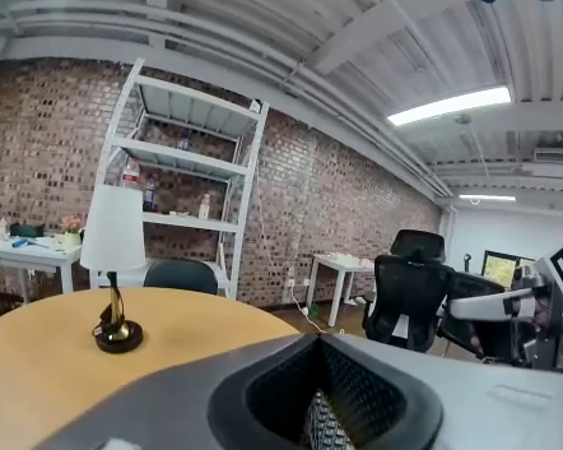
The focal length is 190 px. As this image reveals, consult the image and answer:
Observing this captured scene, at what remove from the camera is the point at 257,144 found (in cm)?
140.9

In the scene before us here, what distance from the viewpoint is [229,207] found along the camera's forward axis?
6.493ft

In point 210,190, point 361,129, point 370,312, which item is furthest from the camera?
point 361,129

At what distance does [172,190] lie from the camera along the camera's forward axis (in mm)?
1725

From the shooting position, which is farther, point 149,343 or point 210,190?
point 210,190

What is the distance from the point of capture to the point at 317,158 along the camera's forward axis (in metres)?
2.39

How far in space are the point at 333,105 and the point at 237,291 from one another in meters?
2.38

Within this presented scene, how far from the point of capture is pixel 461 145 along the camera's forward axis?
2267 mm

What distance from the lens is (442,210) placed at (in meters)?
4.16

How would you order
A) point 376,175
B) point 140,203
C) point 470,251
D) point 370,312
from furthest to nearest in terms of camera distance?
point 470,251 > point 376,175 > point 370,312 > point 140,203

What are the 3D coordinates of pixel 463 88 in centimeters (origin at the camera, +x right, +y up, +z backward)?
(190.7, 159.7, -130.1)

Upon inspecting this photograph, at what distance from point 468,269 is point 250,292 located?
4827 mm

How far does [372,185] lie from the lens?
287.5 centimetres

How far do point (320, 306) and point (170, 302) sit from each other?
223.6 centimetres

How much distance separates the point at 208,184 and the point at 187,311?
1458 mm

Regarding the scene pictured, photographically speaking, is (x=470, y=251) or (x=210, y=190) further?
(x=470, y=251)

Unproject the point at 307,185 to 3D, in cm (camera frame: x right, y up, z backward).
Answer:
(31.8, 49.8, -236.0)

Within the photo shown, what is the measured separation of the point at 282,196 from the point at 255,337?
1812 millimetres

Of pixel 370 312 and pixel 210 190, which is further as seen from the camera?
pixel 210 190

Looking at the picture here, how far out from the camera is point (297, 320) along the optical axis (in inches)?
81.84

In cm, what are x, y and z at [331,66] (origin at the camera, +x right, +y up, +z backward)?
(42.7, 156.1, -155.4)

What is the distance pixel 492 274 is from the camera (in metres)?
2.92

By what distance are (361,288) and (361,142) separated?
240.0 centimetres
